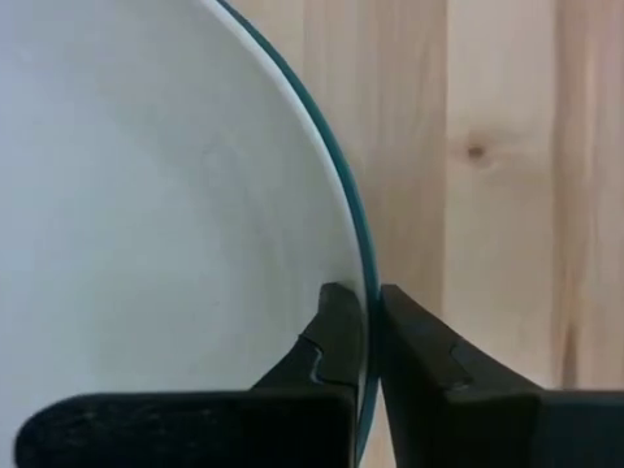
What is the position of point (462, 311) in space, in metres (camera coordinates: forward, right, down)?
(0.124, 0.045, 0.023)

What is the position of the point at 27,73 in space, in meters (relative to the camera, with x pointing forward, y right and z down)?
(0.124, -0.080, -0.046)

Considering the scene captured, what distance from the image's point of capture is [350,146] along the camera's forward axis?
12.6 centimetres

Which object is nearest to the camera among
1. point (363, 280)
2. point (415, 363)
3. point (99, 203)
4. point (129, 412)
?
point (129, 412)

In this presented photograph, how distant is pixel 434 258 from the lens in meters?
0.124

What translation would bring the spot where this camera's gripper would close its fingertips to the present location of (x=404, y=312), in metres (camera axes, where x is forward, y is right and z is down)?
(-0.023, 0.000, -0.002)

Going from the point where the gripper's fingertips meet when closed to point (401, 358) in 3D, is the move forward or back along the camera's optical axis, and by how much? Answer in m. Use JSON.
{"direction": "back", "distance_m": 0.033}

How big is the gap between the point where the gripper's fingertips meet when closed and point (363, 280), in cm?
0.8

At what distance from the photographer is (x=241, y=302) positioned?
125mm

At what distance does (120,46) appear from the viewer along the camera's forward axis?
118 mm

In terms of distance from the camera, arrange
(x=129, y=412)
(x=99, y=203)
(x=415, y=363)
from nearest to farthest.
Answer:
(x=129, y=412) → (x=415, y=363) → (x=99, y=203)

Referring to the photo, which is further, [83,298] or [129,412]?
[83,298]

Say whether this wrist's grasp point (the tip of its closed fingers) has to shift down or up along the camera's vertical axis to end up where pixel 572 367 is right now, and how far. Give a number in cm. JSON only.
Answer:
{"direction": "down", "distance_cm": 2.2}

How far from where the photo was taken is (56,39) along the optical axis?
12.1 centimetres

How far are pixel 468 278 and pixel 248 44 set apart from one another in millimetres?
90

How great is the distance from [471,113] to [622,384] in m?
0.092

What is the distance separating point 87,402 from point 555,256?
123mm

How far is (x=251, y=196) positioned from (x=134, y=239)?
0.128 feet

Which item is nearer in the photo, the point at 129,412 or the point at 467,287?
the point at 129,412

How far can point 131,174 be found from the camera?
0.127m

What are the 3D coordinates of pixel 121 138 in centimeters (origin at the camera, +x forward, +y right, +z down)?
(12.6, -5.5, -2.8)

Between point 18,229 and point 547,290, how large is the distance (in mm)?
160

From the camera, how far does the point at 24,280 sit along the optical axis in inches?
5.28

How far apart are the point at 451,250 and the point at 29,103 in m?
0.130

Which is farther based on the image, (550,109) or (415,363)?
(550,109)

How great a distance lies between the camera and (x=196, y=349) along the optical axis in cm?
12.8

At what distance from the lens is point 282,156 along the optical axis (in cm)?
11.4
